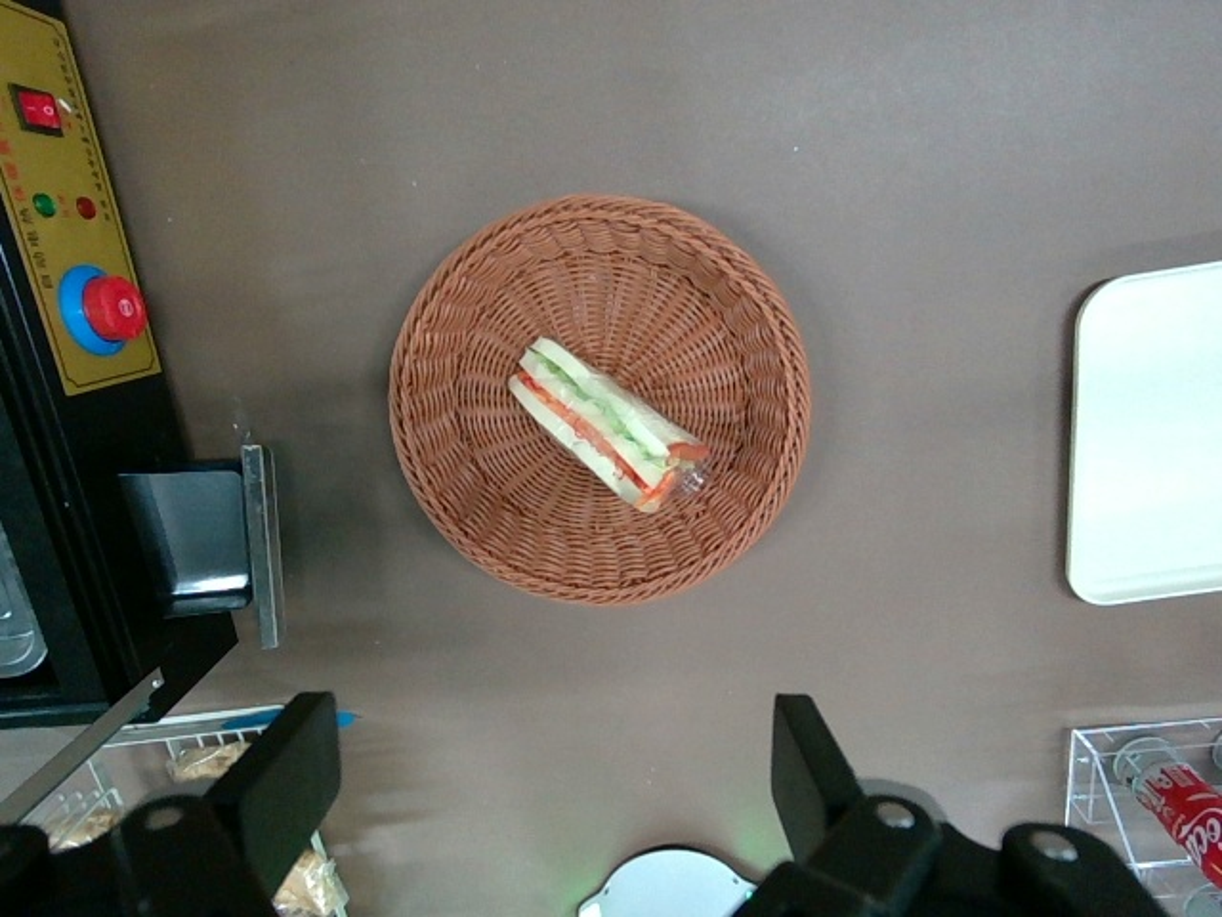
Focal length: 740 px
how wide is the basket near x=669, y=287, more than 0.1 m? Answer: Yes.
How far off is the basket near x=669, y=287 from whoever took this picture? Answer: 0.525 m.
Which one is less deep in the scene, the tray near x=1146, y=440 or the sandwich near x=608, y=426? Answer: The sandwich.
